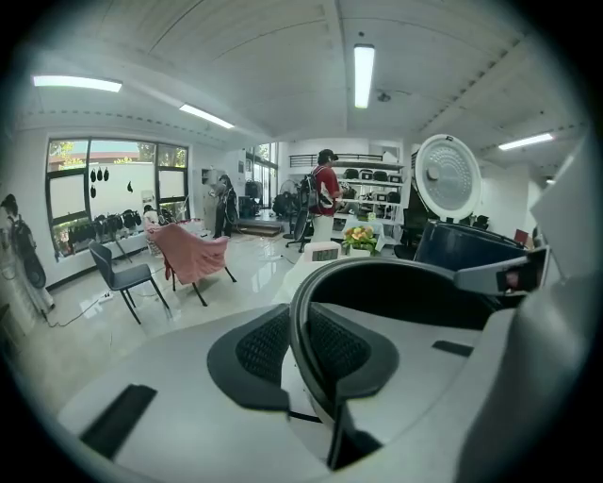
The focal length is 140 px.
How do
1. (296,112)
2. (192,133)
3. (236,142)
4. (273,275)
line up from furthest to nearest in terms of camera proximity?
(236,142), (192,133), (296,112), (273,275)

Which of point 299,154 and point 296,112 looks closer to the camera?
point 296,112

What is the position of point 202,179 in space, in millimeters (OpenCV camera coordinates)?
(-2668, -1552, 3294)

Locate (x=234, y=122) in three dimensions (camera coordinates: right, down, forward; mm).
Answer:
(-1470, -2565, 2511)

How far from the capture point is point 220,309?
1.218 m

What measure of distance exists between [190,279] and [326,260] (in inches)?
51.64

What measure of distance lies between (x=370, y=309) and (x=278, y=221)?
4195 millimetres

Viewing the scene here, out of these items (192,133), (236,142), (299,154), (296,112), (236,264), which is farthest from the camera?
(299,154)

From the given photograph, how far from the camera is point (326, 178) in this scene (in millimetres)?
1661

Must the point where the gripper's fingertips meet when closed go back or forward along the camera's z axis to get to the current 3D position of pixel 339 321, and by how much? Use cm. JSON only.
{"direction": "back", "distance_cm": 3.4}

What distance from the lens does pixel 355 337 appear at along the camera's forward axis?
0.062 m

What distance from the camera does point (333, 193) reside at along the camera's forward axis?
1.700m

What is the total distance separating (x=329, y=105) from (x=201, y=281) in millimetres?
3618

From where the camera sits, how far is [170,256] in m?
1.021

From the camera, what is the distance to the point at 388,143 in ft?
10.332

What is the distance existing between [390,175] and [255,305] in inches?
135.52

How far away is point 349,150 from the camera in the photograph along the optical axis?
12.799 ft

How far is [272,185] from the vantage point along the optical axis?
16.930ft

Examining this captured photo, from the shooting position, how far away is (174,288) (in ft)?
4.412

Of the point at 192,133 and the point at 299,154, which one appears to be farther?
the point at 299,154

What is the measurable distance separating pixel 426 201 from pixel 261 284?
1.742 meters

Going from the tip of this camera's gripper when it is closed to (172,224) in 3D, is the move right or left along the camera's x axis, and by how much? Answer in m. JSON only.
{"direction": "left", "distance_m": 0.986}

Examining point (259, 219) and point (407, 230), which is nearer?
point (407, 230)

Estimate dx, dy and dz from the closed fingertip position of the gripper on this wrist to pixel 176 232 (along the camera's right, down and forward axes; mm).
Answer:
(-996, -84, 823)

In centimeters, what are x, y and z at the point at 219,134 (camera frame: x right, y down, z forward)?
(-230.0, -291.3, 321.9)

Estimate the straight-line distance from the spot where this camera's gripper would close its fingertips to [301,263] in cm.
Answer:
41.1

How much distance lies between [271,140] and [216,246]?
3.583 m
